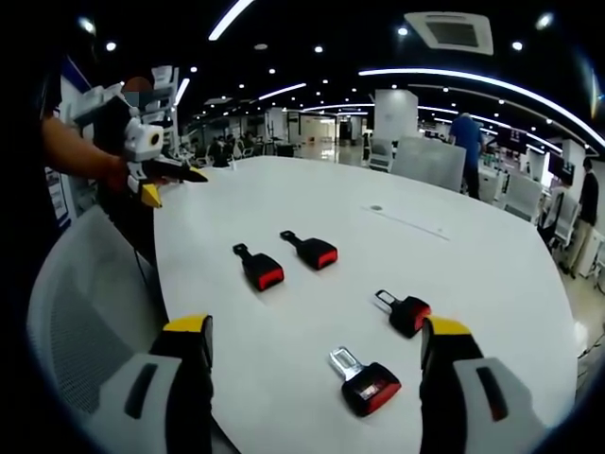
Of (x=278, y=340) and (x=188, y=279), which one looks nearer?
(x=278, y=340)

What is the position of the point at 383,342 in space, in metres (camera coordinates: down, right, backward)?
(0.139, 0.092, -0.212)

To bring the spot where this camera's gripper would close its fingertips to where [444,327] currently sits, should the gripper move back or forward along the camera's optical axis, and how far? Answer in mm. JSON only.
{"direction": "back", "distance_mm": 41}

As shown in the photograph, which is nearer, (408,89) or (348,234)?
(348,234)

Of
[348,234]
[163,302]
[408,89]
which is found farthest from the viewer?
[408,89]

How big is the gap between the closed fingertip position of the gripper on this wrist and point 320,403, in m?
0.116

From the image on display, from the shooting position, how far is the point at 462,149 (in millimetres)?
804

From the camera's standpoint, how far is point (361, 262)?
36.3cm

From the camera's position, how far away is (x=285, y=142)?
233.39 inches

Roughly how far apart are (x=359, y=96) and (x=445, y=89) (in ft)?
9.610

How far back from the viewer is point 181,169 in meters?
0.310

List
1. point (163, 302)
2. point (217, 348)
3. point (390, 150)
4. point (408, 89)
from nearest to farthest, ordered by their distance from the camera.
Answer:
point (217, 348), point (163, 302), point (390, 150), point (408, 89)

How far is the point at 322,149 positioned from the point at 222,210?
5919 millimetres

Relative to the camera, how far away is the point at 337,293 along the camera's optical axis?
294 millimetres

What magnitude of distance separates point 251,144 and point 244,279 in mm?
6239

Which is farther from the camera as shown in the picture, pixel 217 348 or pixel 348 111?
pixel 348 111

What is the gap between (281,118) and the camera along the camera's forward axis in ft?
19.620

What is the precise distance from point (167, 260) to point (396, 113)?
6.095m

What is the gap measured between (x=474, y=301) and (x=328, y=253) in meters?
0.285

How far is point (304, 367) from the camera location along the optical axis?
189mm

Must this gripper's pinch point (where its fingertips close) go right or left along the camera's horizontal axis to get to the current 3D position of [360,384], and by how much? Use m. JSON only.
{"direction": "right", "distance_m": 0.044}

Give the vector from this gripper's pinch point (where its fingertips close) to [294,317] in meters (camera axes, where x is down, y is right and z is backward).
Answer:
(0.055, -0.026, -0.131)

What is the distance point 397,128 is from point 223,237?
582.3cm

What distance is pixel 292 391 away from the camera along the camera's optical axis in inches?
6.36

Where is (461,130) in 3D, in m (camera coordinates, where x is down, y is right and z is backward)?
(-1.269, 1.897, -1.712)

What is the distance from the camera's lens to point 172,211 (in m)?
0.616

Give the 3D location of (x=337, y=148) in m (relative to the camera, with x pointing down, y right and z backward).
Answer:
(-2.613, 0.868, -5.834)
